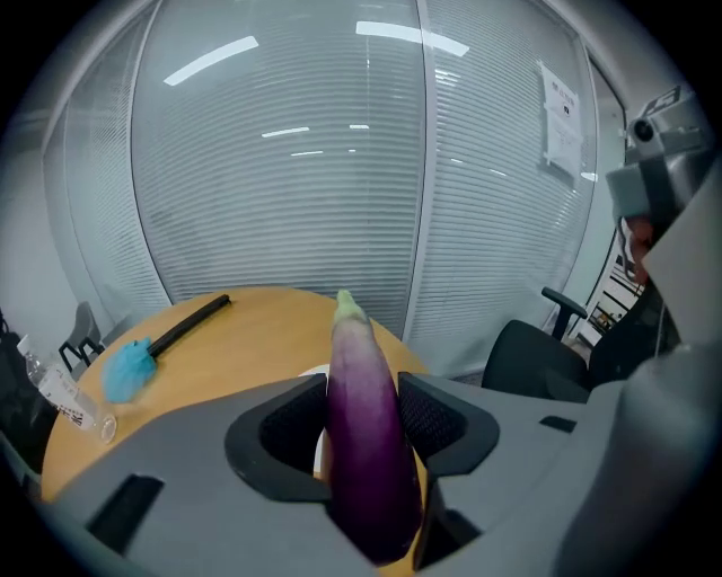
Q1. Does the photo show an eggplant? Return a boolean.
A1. True

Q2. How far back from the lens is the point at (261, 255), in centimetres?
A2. 51.1

